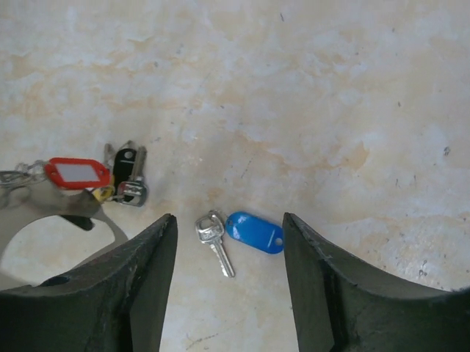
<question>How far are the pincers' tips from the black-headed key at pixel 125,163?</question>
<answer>16.3 cm</answer>
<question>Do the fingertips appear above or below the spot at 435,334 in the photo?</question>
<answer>above</answer>
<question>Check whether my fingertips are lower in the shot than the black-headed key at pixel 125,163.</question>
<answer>yes</answer>
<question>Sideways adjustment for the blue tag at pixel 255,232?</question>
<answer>right: 1.6 cm</answer>
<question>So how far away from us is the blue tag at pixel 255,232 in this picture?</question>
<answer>23.9 cm</answer>
